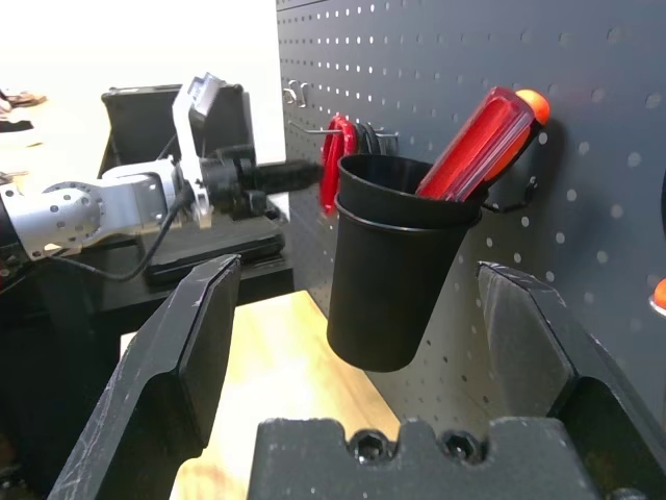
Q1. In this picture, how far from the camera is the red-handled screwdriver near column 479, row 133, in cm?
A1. 17.9 cm

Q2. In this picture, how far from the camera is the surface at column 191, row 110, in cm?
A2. 35.8 cm

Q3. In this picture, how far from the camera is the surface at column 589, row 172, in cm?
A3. 20.1 cm

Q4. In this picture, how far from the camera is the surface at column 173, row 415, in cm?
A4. 8.3 cm

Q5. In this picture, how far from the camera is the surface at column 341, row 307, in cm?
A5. 24.9 cm

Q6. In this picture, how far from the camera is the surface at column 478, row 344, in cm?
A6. 30.6 cm

